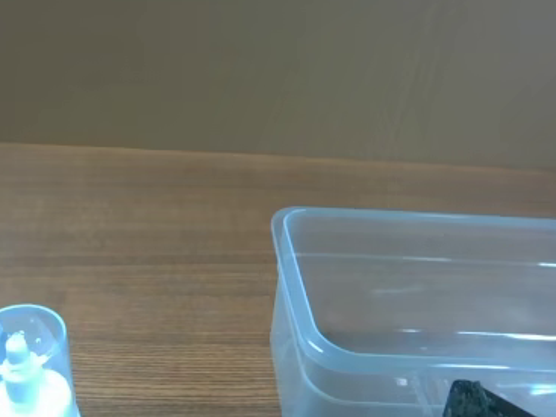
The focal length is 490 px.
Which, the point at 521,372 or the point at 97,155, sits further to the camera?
the point at 97,155

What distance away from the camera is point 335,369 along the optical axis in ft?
0.73

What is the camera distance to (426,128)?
655mm

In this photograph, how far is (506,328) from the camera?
0.40m

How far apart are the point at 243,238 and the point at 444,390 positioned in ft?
0.84

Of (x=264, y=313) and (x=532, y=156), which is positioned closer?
(x=264, y=313)

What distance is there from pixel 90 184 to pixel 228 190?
14.8 cm

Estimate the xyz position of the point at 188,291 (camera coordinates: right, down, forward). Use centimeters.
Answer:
(-7.1, 6.6, 38.0)

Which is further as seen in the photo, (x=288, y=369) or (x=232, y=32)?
(x=232, y=32)

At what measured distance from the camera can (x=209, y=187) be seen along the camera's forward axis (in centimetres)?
53.7

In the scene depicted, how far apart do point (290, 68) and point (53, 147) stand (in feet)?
0.98

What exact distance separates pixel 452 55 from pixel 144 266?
0.44 metres

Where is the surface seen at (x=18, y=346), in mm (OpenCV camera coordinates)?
(-80, 42, 140)

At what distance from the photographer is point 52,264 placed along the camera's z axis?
381 millimetres

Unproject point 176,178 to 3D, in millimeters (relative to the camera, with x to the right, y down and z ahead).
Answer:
(-115, -34, 544)

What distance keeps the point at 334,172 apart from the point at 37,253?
1.185ft

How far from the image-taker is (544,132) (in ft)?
2.26

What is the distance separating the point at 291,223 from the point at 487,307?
0.588ft

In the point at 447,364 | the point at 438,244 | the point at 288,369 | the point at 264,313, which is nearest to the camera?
the point at 447,364

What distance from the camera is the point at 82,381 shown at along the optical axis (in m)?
0.29

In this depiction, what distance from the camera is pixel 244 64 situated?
1.873 feet

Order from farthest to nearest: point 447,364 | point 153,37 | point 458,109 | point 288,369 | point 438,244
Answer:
point 458,109 > point 153,37 > point 438,244 > point 288,369 > point 447,364

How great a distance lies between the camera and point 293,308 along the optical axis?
0.24 metres
